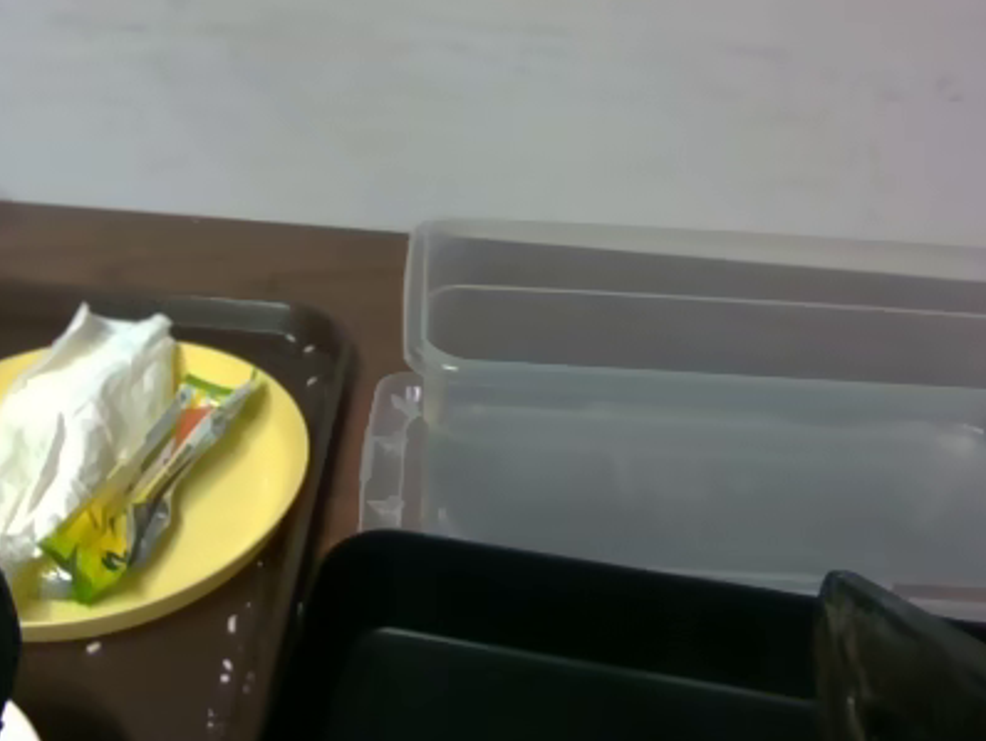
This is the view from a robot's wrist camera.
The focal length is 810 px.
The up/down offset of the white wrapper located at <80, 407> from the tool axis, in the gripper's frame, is 3.8 inches down.
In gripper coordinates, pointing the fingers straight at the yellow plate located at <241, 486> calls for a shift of 2.8 inches left and 5.2 inches down.
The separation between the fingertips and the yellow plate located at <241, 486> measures 10.5 inches.
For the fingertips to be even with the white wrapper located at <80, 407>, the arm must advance 9.2 inches.
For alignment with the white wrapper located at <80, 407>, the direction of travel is left.
